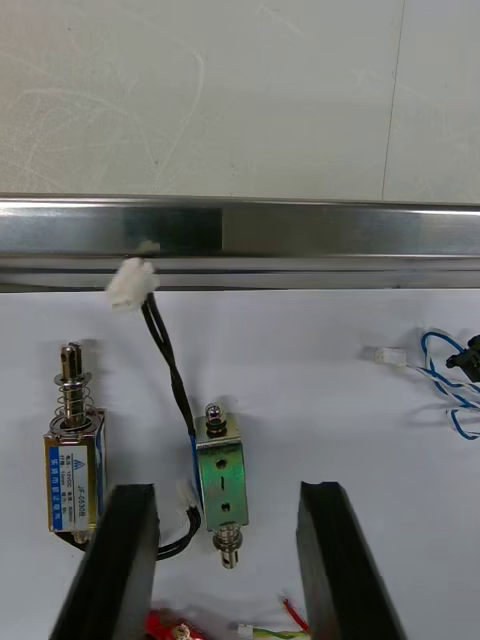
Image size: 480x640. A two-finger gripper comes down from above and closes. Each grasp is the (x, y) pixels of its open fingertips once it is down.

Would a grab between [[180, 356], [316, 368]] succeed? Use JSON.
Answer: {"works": false, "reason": "misses"}

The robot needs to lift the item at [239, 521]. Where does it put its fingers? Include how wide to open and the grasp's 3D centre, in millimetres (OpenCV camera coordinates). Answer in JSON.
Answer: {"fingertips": [[166, 504], [275, 483]], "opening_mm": 36, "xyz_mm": [-3, 60, 127]}

